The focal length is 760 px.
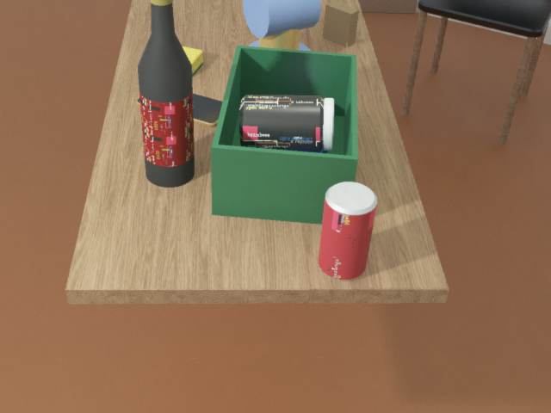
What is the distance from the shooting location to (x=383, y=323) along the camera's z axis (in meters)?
2.093

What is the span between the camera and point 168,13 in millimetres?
1001

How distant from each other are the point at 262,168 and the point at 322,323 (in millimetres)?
1109

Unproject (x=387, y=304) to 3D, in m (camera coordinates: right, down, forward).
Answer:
(0.319, 0.277, 2.149)

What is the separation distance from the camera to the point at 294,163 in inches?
40.85

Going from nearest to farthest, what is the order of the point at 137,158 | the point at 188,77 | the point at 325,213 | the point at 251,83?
the point at 325,213 → the point at 188,77 → the point at 137,158 → the point at 251,83

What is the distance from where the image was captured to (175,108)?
3.501 ft

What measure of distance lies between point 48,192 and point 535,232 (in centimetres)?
157.8

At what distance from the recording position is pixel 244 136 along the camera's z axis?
1115mm

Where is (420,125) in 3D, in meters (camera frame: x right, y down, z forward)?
(0.552, -0.310, 2.884)

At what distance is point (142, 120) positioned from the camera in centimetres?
110.0

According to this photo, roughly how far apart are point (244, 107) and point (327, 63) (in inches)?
8.69

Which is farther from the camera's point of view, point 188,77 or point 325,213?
point 188,77

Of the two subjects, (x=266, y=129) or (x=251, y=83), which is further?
(x=251, y=83)

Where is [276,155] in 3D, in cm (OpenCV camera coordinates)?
(0.2, -7.0, 103.1)

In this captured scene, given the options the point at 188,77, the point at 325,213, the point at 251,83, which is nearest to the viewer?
the point at 325,213

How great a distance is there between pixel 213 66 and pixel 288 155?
48.1 cm

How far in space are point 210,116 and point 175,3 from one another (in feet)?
1.562

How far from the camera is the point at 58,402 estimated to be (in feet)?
6.047

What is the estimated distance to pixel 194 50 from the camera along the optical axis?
1.429 m

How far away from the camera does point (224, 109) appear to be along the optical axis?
1107mm

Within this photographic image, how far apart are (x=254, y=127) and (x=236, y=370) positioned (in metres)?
0.994
